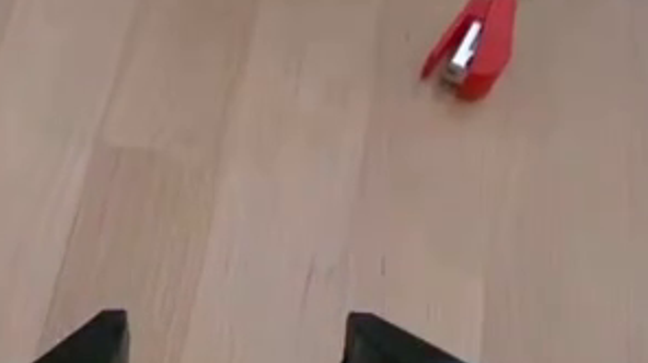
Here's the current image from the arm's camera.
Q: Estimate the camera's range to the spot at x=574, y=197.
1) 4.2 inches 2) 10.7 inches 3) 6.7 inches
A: 2
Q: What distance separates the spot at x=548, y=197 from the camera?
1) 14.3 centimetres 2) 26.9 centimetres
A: 2
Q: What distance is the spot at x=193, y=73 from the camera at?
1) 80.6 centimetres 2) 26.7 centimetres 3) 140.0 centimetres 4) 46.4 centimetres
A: 2
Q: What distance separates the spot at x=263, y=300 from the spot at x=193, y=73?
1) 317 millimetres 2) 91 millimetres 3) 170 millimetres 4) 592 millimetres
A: 2
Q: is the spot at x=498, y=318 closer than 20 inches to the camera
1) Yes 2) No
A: 1
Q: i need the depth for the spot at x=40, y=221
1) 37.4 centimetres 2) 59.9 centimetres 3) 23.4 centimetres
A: 3
